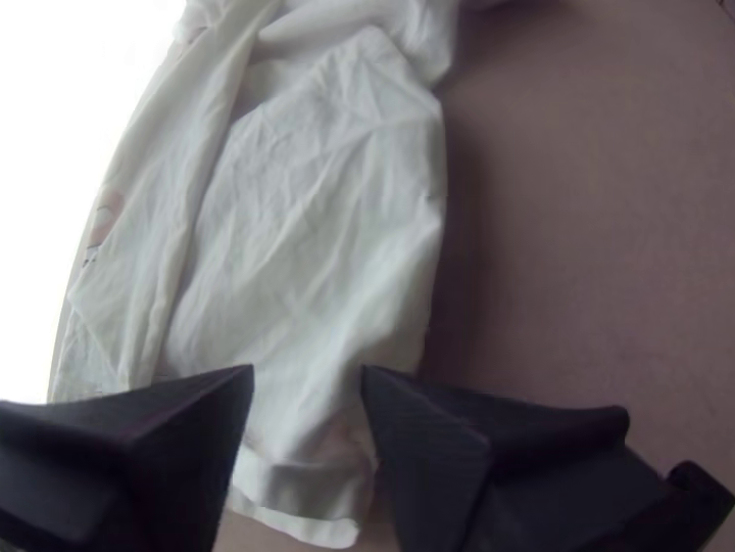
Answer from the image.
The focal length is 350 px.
Depth estimate for the surface at (432, 331), please.
(1) 81 millimeters
(2) 151 millimeters
-> (2) 151 millimeters
The surface at (144, 124) and the surface at (479, 149): which is further from the camera?
(1) the surface at (479, 149)
(2) the surface at (144, 124)
-> (2) the surface at (144, 124)
depth of the surface at (431, 367)
(1) 371 millimeters
(2) 92 millimeters
(3) 146 millimeters
(4) 233 millimeters
-> (3) 146 millimeters
Find the distance between the surface at (507, 329) and the camera.
(1) 138 millimeters
(2) 88 millimeters
-> (1) 138 millimeters
Compute the depth of the surface at (448, 108) in camera coordinates.
(1) 181 millimeters
(2) 96 millimeters
-> (1) 181 millimeters
Say how far the surface at (432, 331) is from the surface at (144, 124).
(1) 113 millimeters
(2) 182 millimeters
(3) 293 millimeters
-> (3) 293 millimeters
